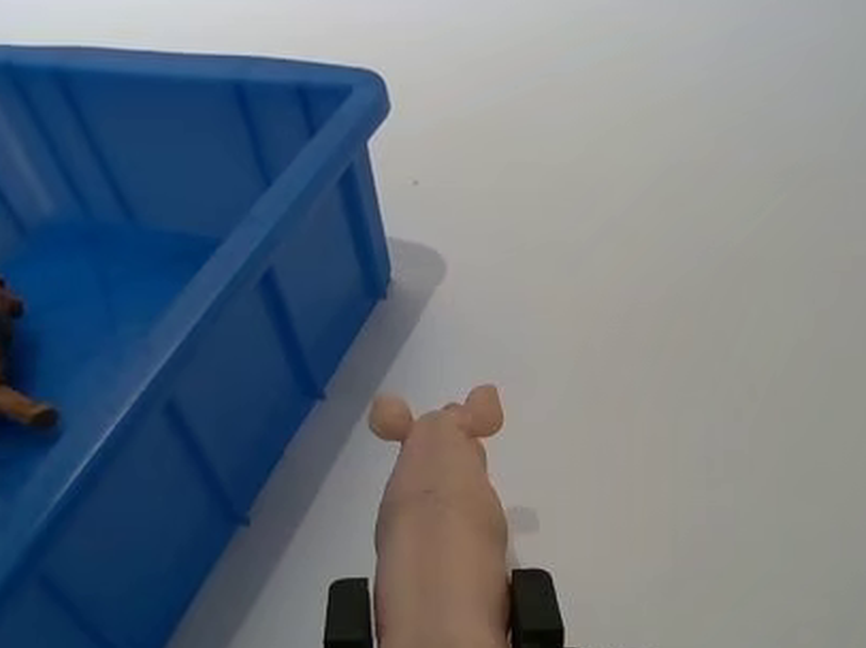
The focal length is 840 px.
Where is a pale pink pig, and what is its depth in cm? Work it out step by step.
Position in the image: (438, 519)
Edges: (376, 588), (506, 578)
Apparent span = sqrt((506 - 376)^2 + (588 - 578)^2) = 130 px
Real span: about 2.5 cm
Depth = focal length * real span / apparent span = 840 * 2.5 / 130 = 16.2 cm
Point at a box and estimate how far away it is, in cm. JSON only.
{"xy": [163, 71], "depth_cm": 27.2}
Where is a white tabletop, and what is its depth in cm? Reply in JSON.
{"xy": [762, 261], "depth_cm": 27.9}
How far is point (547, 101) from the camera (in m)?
0.359
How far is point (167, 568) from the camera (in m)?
0.205
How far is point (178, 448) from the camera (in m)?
0.196
